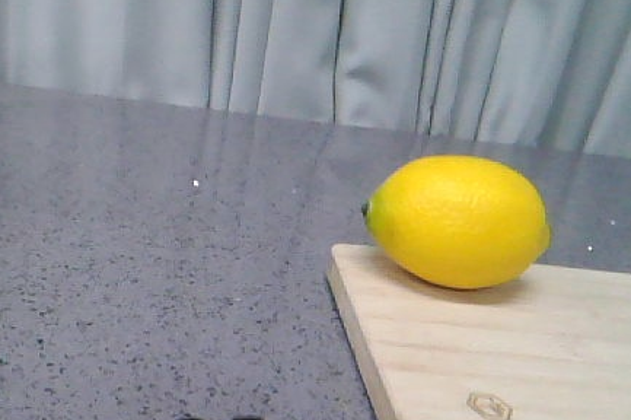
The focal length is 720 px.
Q: I'd like the distance from the camera to the lemon. [cm] Return JSON.
A: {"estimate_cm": 33.3}
Q: Judging by the image, how wide do you think the lemon is? [cm] Return JSON.
A: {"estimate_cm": 8.5}
